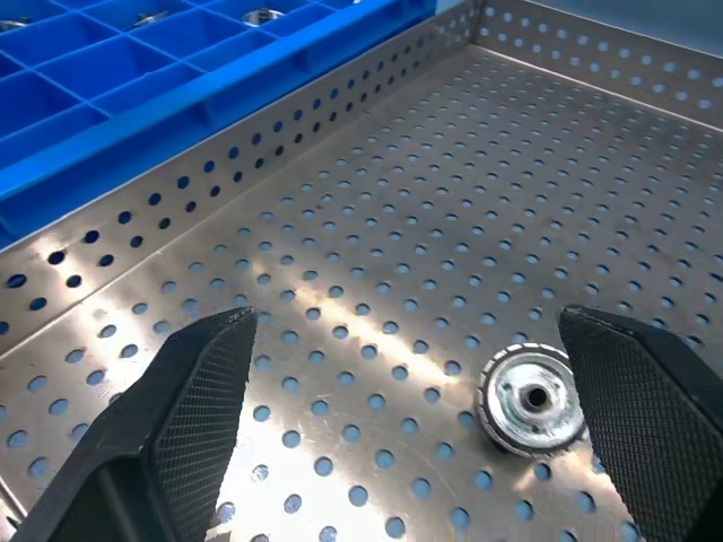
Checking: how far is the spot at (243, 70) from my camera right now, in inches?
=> 9.3 in or so.
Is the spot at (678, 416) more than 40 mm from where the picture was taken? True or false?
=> True
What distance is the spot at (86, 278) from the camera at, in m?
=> Estimated at 0.208 m.
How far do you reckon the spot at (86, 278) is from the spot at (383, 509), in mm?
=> Somewhere around 167 mm.
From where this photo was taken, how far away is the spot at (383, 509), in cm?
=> Roughly 16.1 cm.
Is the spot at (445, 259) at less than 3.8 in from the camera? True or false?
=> False
